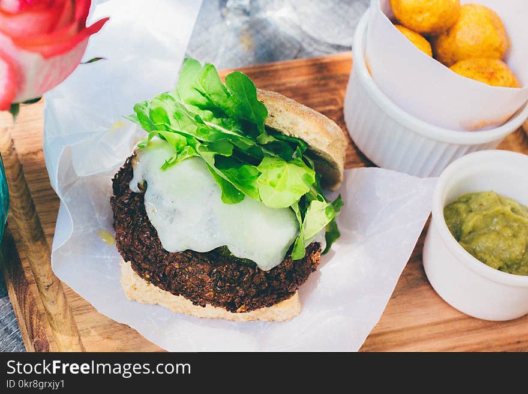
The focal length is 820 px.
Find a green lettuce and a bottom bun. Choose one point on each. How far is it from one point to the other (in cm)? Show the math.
Green lettuce: pixel (239, 148), depth ≈ 41.5 cm
Bottom bun: pixel (207, 312), depth ≈ 44.1 cm
Gap across the image ≈ 8.8 cm
Depth gap = 44.1 - 41.5 = 2.6 cm
Total distance = √(gap across the image² + depth gap²) = √(8.8² + 2.6²) = 9.2 cm
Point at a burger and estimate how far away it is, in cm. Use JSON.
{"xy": [225, 199], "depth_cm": 40.5}
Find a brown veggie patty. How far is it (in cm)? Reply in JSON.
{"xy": [197, 265], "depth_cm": 41.5}
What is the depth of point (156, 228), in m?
0.417
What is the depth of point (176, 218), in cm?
41.1
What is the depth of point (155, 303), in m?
0.446
